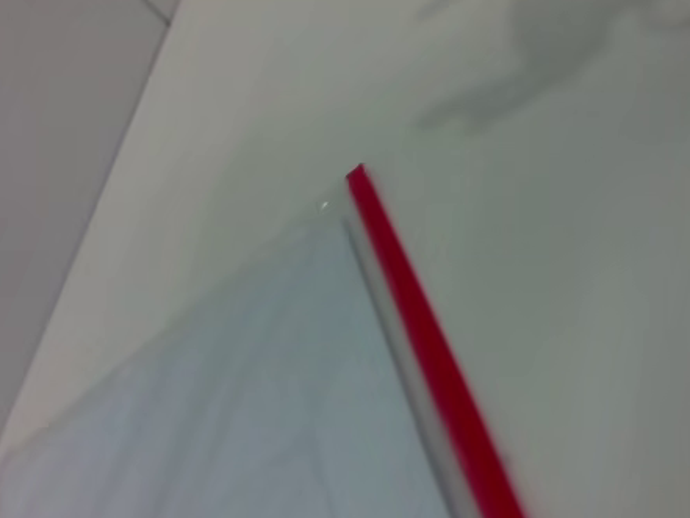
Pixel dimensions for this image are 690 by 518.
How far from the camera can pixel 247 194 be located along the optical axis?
45.1 centimetres

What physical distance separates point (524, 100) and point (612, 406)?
0.138 meters

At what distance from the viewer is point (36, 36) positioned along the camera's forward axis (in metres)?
0.537

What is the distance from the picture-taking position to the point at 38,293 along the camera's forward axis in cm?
51.3

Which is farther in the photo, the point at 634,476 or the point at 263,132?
the point at 263,132

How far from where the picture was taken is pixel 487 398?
0.971 feet

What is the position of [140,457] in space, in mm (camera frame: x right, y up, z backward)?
(-85, -82, -392)

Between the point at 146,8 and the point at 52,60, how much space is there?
0.294 feet

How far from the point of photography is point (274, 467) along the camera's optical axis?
0.338 m

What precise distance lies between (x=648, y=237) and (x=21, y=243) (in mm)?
343

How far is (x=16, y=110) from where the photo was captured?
52.0cm

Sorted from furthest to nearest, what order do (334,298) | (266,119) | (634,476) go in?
(266,119), (334,298), (634,476)

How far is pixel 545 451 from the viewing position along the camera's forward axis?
0.895 feet

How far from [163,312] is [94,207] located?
0.444ft

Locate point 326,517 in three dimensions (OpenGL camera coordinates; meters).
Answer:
(-0.006, -0.085, -0.310)

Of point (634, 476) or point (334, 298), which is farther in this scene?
point (334, 298)

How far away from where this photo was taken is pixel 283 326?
0.379m

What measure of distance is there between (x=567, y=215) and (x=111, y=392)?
8.95 inches

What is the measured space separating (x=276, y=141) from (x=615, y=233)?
204 mm

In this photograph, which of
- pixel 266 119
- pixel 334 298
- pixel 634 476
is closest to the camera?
pixel 634 476

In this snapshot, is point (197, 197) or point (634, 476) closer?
point (634, 476)

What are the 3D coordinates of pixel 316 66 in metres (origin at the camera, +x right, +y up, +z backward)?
(-0.014, 0.094, -0.472)

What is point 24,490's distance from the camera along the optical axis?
43.4cm
